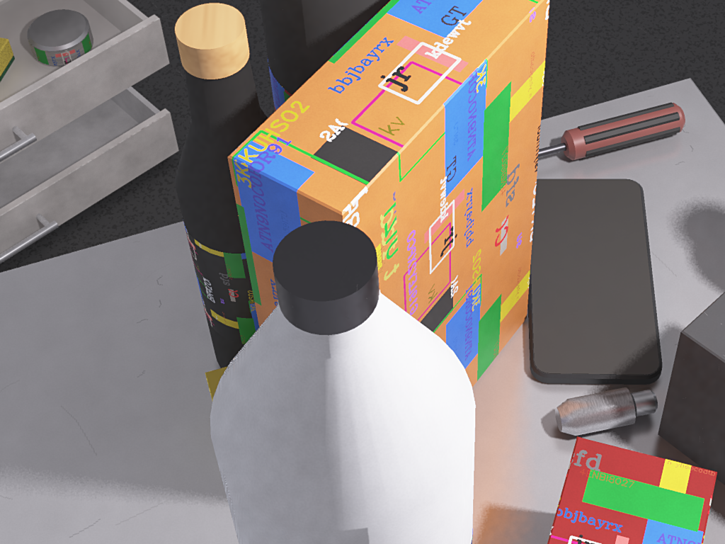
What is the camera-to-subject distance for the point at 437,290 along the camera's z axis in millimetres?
614

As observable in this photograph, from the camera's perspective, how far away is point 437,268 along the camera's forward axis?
60.2 cm

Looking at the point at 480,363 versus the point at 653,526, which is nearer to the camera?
the point at 653,526

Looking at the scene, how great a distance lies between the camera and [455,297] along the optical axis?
0.638 m

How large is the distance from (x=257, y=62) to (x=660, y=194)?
4.515 ft

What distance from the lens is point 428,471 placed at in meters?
0.416

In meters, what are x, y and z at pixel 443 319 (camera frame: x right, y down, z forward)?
(0.039, 0.023, 0.638)

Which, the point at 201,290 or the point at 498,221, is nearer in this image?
the point at 498,221

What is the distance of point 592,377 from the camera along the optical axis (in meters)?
0.715

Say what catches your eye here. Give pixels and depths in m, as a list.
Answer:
- box [414, 164]: 0.532 m
- screwdriver [619, 132]: 0.814 m

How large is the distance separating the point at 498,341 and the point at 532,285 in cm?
4.8

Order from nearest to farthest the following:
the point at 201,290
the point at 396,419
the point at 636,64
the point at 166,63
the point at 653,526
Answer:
the point at 396,419
the point at 653,526
the point at 201,290
the point at 166,63
the point at 636,64

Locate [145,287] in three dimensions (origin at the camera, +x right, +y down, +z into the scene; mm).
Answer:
(-127, 9, 780)

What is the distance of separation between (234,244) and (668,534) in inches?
9.40

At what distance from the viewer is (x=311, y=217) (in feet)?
1.679

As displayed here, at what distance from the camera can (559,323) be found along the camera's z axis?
73.7 cm

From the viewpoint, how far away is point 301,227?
0.389 m

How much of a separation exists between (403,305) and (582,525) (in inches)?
4.89
